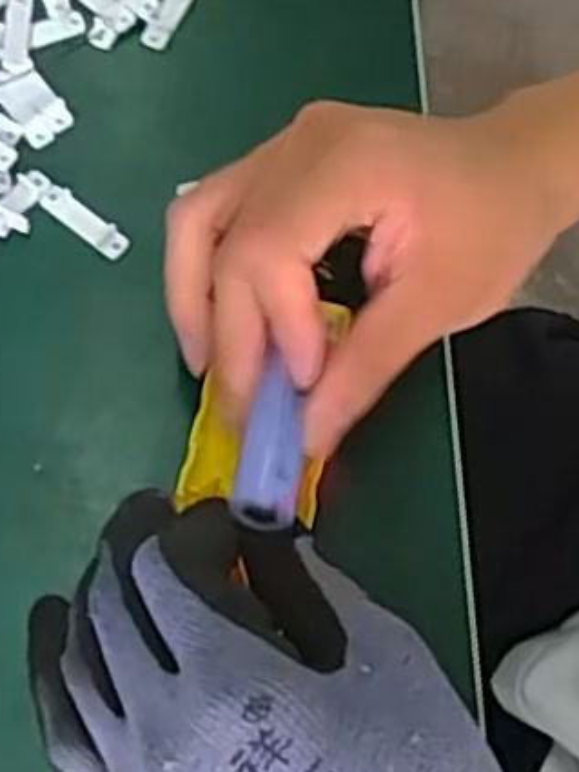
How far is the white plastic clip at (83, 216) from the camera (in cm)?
38.3
